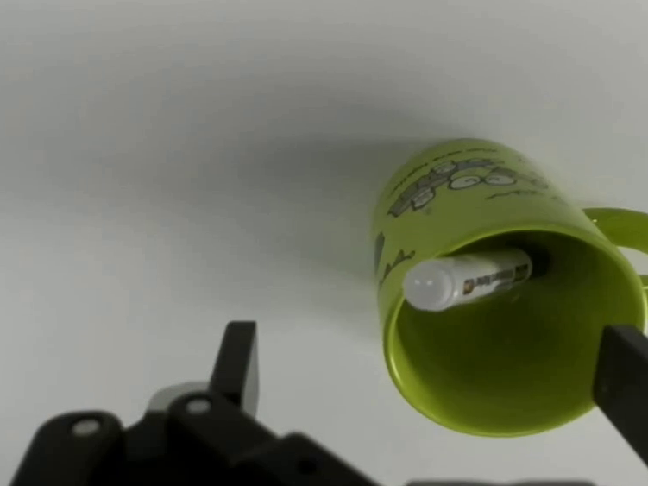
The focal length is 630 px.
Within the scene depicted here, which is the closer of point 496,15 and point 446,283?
point 446,283

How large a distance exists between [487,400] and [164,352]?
0.17 meters

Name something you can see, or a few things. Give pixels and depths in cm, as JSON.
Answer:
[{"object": "white marker", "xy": [473, 278], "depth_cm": 19.1}]

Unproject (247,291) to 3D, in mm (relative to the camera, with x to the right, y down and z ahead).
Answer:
(-38, 24, 312)

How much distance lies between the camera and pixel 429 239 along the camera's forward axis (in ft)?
0.67

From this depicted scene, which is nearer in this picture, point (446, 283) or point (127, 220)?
point (446, 283)

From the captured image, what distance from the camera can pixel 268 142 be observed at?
0.28 m

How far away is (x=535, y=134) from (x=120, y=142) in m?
0.18

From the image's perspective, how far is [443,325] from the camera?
0.27 m

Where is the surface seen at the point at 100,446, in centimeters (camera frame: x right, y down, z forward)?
(-3.6, 3.3, 10.1)

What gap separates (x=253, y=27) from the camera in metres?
0.26

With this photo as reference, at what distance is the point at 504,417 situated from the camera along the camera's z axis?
0.23 metres

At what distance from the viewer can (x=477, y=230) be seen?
0.20 meters

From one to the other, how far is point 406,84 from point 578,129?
7.7 cm

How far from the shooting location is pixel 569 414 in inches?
8.64

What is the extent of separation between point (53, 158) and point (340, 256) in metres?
0.14

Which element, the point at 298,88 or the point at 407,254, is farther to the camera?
the point at 298,88

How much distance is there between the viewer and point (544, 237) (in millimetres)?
260
